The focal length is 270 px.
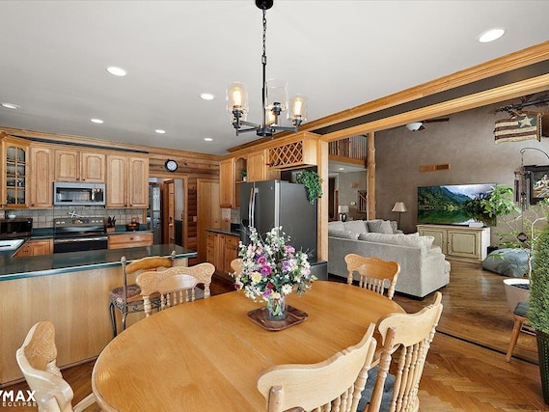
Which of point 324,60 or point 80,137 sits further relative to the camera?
point 80,137

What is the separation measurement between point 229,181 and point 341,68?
3.68 metres

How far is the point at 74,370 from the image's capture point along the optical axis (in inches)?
93.2

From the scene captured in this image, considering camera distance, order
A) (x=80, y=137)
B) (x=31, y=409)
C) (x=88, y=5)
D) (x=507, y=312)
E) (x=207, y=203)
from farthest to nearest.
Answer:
(x=207, y=203), (x=80, y=137), (x=507, y=312), (x=31, y=409), (x=88, y=5)

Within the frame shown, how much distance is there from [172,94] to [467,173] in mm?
7298

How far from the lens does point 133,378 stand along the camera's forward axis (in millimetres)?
999

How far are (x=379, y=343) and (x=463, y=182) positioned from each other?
24.0 ft

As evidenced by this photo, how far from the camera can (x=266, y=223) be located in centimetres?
395

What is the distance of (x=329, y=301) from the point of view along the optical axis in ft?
5.89

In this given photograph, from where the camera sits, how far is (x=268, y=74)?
247 cm

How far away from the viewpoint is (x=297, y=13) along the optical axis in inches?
65.7

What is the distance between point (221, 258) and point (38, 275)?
3.24 meters

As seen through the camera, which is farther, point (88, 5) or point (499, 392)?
point (499, 392)

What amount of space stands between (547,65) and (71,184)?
6.24m

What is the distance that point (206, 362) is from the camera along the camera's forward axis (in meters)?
1.11

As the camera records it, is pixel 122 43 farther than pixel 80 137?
No

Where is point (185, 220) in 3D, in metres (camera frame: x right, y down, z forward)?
(-2.11, 0.35, 6.58)

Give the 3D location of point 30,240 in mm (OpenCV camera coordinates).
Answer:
(-3632, 518, 4162)

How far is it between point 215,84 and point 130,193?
3.56 m

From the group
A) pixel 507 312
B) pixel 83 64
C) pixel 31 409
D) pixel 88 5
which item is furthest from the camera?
pixel 507 312

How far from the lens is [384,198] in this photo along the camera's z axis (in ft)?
28.2

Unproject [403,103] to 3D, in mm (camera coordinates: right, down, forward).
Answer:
(1391, -1097, 2903)

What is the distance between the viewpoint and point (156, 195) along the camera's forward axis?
7.88 m
